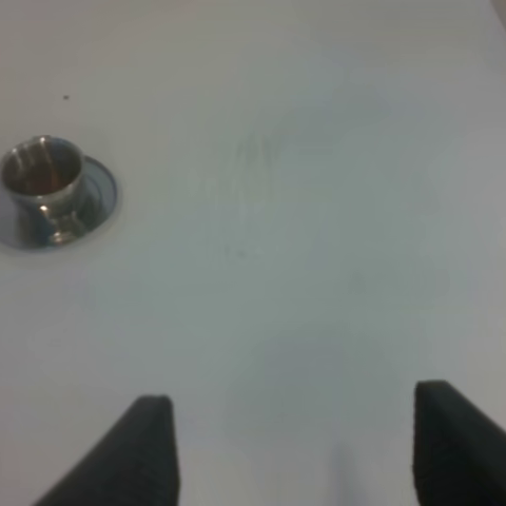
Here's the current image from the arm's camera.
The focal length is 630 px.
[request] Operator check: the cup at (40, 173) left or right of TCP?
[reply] Left
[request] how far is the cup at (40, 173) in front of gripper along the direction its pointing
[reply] Approx. 13.2 in
